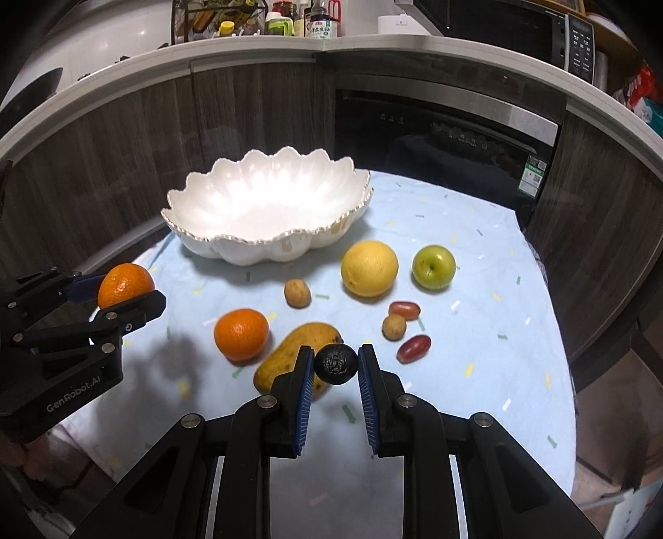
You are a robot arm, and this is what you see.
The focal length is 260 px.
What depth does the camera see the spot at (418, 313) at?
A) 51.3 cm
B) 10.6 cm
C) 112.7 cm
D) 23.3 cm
D) 23.3 cm
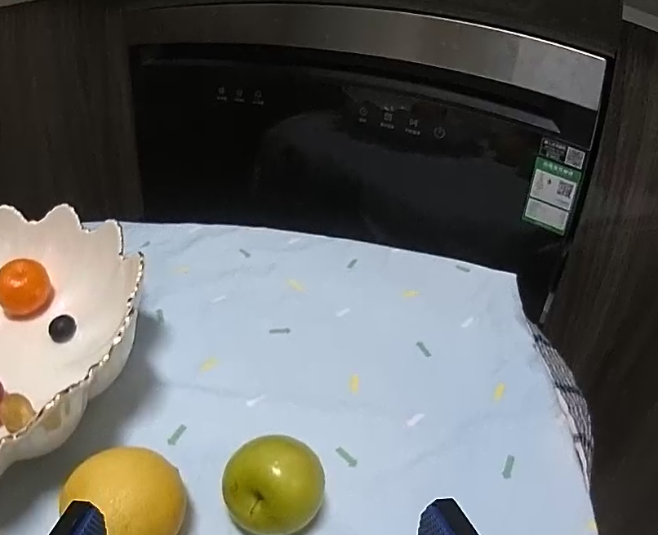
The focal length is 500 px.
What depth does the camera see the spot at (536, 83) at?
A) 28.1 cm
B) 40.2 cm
B) 40.2 cm
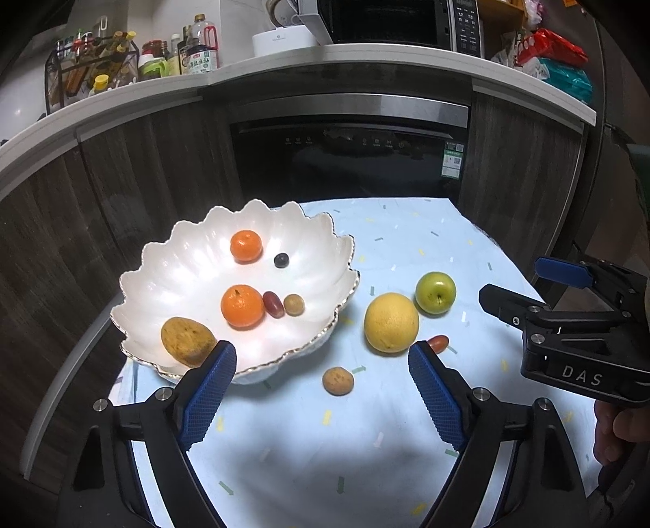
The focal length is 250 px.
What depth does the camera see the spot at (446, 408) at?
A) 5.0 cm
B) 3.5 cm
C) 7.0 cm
C) 7.0 cm
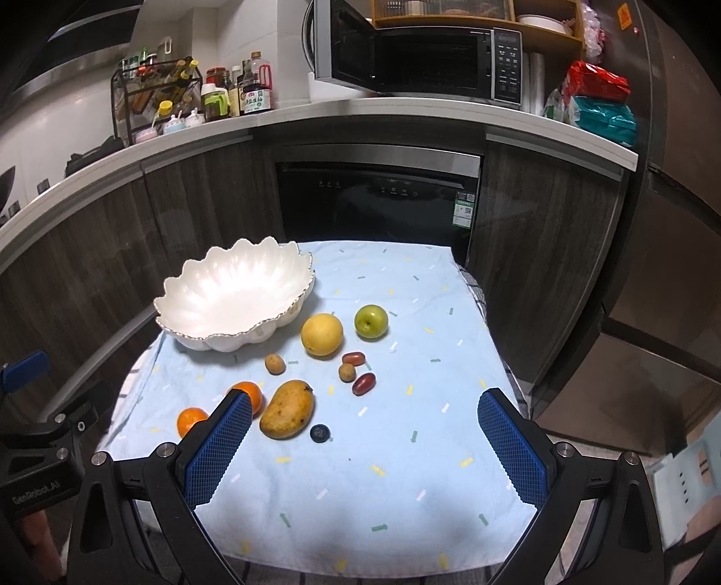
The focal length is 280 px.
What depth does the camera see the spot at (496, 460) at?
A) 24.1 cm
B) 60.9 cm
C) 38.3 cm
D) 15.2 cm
A) 24.1 cm
